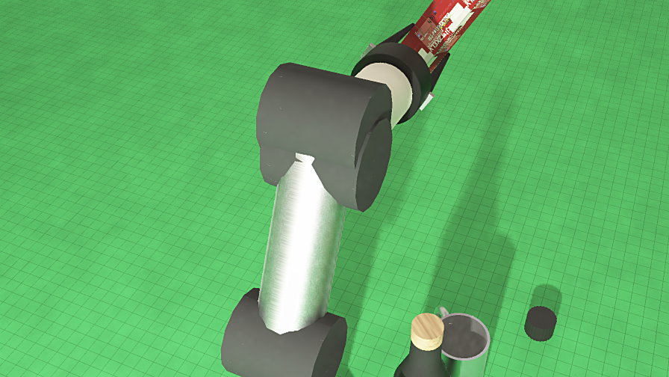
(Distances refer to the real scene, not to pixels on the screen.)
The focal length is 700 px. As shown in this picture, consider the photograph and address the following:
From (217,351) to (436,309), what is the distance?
0.290 metres

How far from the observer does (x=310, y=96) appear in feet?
1.906

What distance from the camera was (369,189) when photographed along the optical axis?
2.042 feet

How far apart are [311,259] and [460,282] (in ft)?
1.361

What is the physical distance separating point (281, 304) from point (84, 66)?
98.7 centimetres

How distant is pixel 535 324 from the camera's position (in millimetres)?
888

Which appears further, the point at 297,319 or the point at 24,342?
the point at 24,342

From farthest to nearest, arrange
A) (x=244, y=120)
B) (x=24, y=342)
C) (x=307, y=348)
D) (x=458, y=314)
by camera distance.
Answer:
(x=244, y=120) → (x=24, y=342) → (x=458, y=314) → (x=307, y=348)

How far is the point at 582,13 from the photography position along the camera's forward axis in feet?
4.948

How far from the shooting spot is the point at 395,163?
1169mm

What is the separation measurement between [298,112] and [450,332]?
1.284 ft

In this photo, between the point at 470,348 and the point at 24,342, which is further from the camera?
the point at 24,342

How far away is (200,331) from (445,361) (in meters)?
0.338

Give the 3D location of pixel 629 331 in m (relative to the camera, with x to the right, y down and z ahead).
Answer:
(0.385, 0.186, 0.906)

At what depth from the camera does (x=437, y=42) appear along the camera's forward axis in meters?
0.842

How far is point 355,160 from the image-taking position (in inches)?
22.59

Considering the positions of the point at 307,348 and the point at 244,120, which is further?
the point at 244,120

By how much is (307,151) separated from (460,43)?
36.85 inches

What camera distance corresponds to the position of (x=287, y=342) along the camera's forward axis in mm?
632

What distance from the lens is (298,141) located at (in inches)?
23.15

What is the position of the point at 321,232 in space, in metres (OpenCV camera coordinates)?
(-0.012, 0.039, 0.614)

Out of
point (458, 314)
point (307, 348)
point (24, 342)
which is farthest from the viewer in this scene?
point (24, 342)

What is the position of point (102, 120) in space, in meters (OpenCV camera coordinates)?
(-0.429, -0.125, 1.288)
